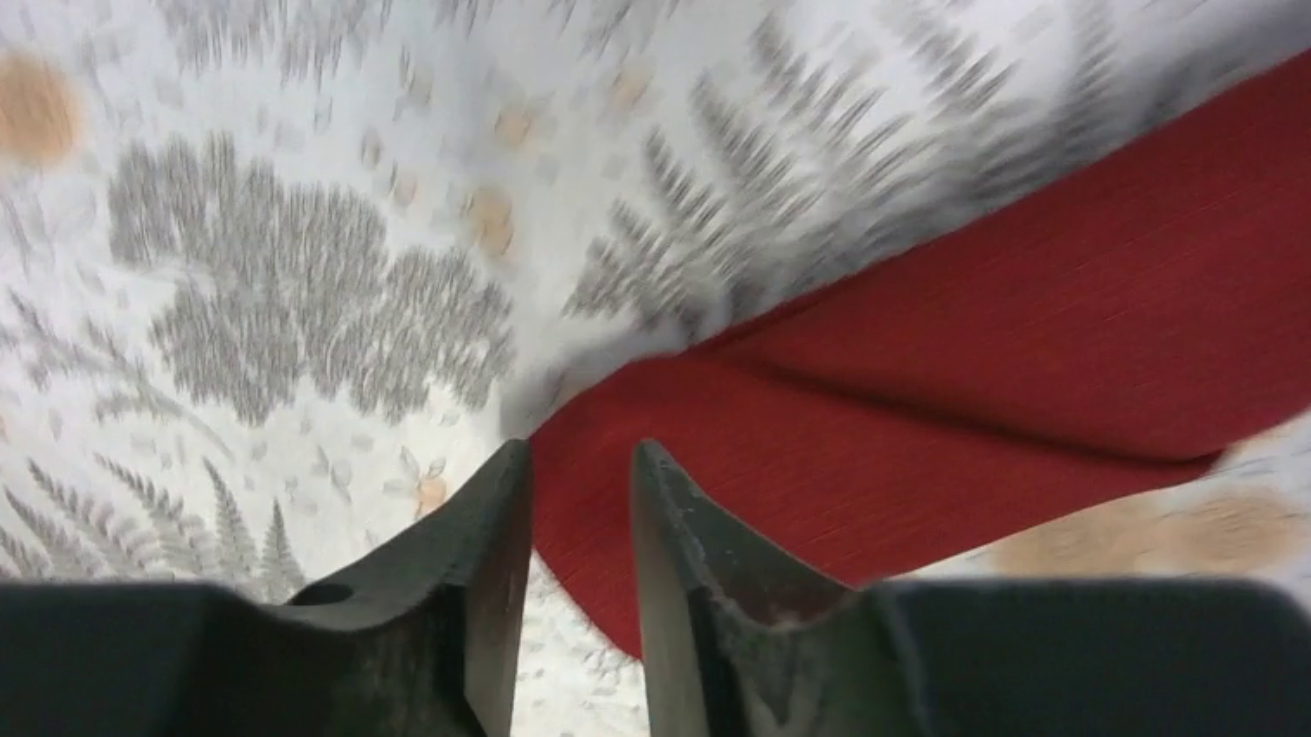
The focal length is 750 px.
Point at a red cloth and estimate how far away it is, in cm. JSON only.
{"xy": [1023, 378], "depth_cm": 18.1}
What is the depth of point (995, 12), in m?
0.172
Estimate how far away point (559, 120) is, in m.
0.196
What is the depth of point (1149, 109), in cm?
17.5
